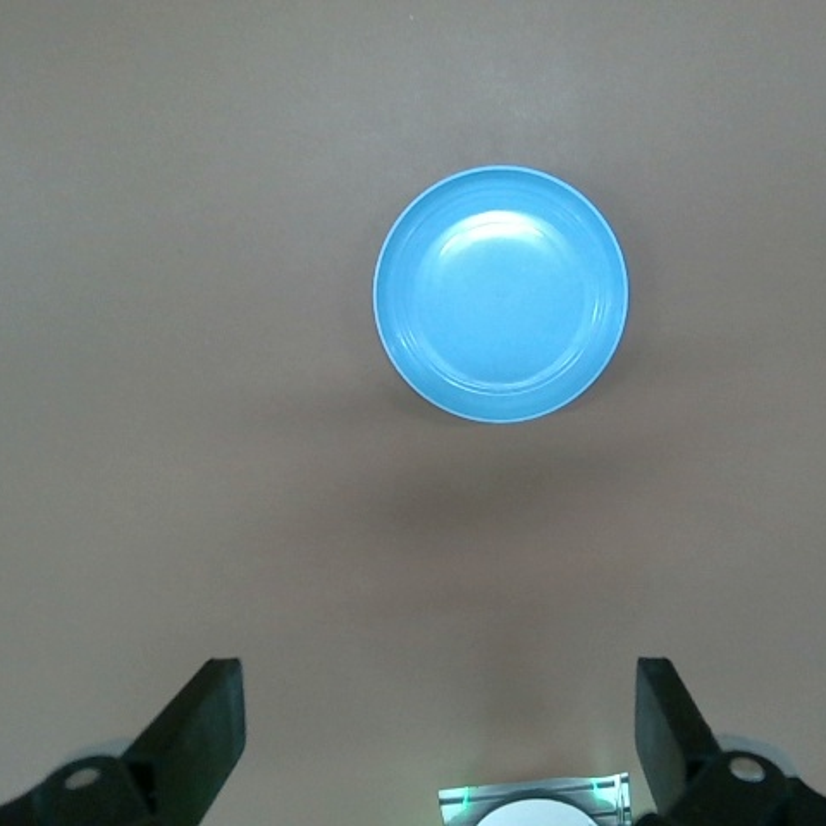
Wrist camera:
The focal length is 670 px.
Q1. Edge to edge, how wide is the blue plate?
A1. About 19.7cm

Q2. What depth does the camera see the blue plate at?
A2. About 53.0cm

